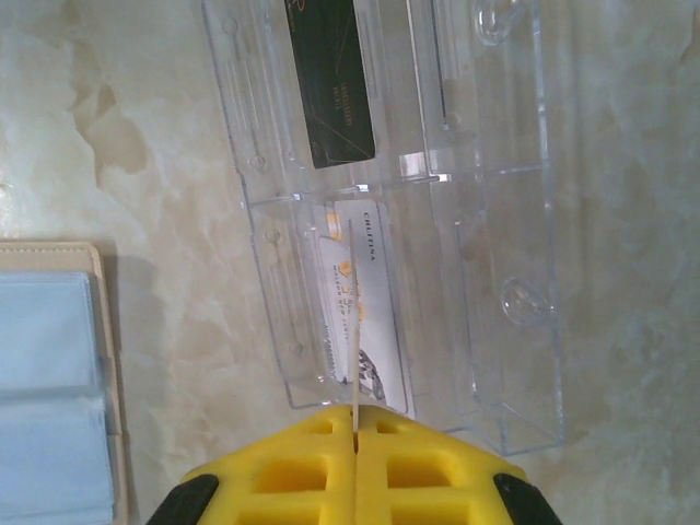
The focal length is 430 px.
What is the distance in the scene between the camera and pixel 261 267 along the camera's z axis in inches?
8.69

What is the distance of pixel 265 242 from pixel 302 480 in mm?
158

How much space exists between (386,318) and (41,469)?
0.20 metres

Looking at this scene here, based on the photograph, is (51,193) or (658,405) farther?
(658,405)

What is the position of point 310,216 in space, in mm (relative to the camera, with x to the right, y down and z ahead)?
(-20, -26, 220)

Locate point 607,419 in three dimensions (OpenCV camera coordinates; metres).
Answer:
(0.168, 0.099, 0.277)

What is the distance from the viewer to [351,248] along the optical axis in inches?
6.15

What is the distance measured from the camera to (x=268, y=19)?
0.652 feet

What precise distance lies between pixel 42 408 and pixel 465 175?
24.6 cm

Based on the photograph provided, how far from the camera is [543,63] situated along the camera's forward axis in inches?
8.86

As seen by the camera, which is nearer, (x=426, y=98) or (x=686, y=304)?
(x=426, y=98)

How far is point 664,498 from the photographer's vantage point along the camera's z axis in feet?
0.98

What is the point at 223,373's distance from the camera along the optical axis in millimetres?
228

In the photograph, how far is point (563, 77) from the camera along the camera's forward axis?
8.97 inches

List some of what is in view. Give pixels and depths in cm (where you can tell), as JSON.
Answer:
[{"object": "thin pale credit card", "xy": [352, 317]}, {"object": "black card", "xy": [331, 92], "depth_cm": 15.0}, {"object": "whitish card", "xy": [377, 306], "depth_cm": 15.9}]

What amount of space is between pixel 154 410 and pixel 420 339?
14.8 centimetres

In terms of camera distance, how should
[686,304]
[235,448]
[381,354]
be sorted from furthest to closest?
1. [686,304]
2. [235,448]
3. [381,354]

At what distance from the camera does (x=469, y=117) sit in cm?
22.4
